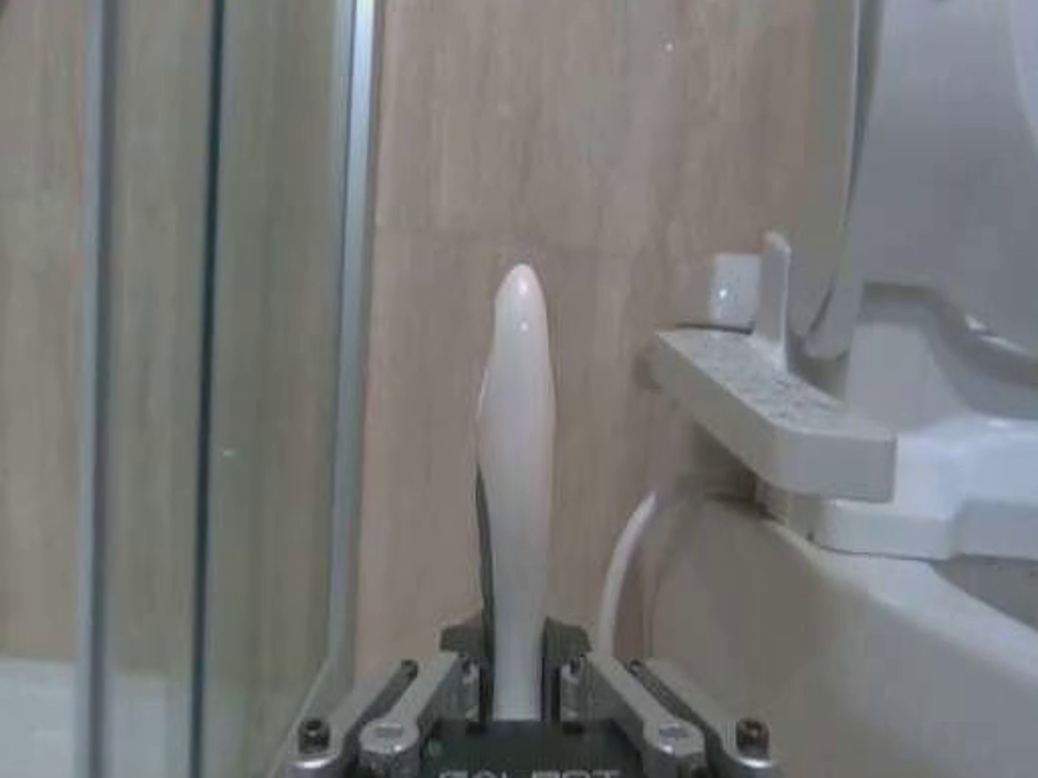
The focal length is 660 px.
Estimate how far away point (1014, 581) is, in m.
0.46
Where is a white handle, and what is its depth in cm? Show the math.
Position in the image: (519, 482)
Edge pixels: (478, 492), (551, 492)
Apparent size = 551 - 478 = 73 px
True size: about 2.0 cm
Depth = focal length * true size / apparent size = 660 * 2.0 / 73 = 18.1 cm
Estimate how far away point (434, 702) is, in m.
0.14
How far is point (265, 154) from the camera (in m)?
0.52
